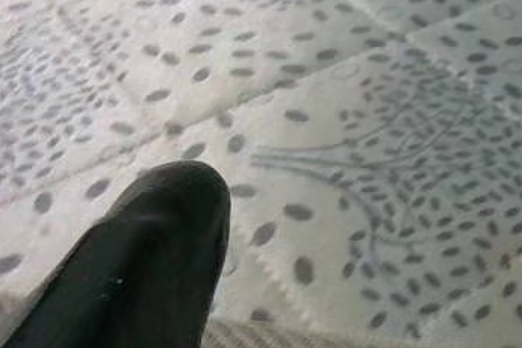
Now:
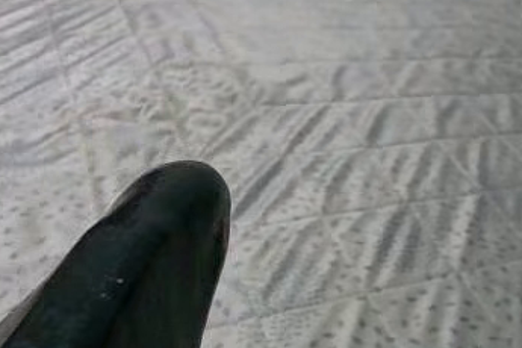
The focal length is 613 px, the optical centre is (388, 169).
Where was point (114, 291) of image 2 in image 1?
on the gripper
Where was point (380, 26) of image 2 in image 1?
out of view
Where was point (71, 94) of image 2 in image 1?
out of view
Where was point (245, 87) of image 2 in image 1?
out of view
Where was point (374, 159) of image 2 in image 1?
out of view
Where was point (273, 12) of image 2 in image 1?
out of view
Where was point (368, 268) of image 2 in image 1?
out of view
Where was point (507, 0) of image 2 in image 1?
out of view
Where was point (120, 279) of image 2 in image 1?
on the gripper
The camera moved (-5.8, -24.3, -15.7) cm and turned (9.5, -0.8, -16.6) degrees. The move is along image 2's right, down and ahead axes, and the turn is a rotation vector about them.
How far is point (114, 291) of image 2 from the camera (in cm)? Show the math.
Same point in image 1: it moves with the camera, so can't triangulate
Estimated depth ≈ 6.4 cm
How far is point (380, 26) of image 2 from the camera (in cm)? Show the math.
Same point in image 1: out of view, so can't triangulate
Estimated depth ≈ 96.5 cm
